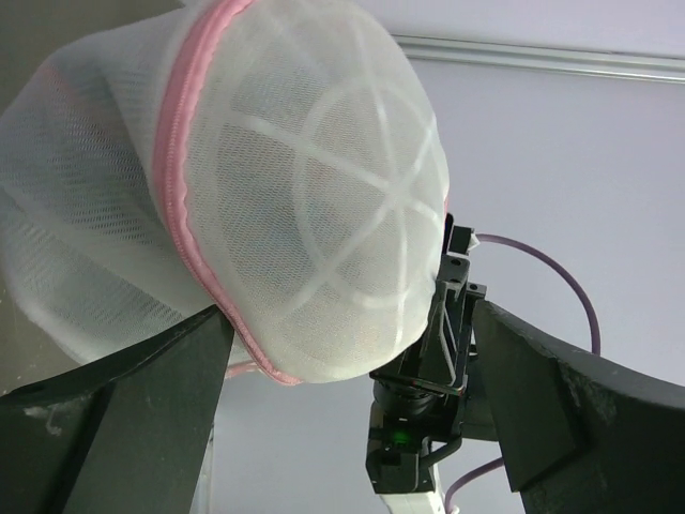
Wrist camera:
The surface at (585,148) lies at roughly 72.0 centimetres from the camera.
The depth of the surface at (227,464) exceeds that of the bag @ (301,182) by 77.1 centimetres.
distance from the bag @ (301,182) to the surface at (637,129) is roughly 79.6 centimetres
